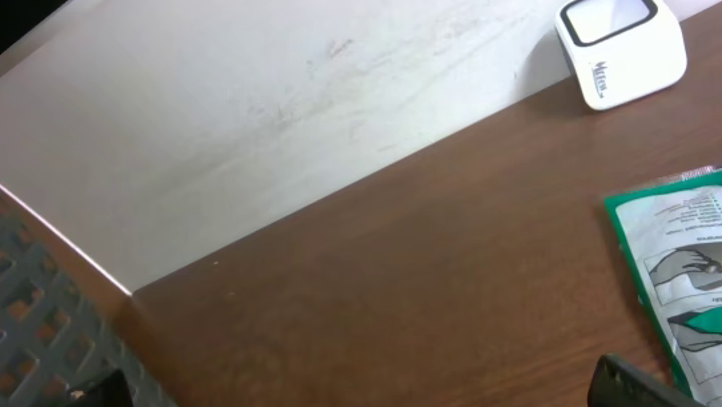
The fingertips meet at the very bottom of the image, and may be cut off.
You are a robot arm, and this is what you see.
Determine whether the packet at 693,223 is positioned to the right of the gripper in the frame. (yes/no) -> yes
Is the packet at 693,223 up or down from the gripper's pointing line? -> down
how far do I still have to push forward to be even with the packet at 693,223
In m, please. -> 0.170 meters
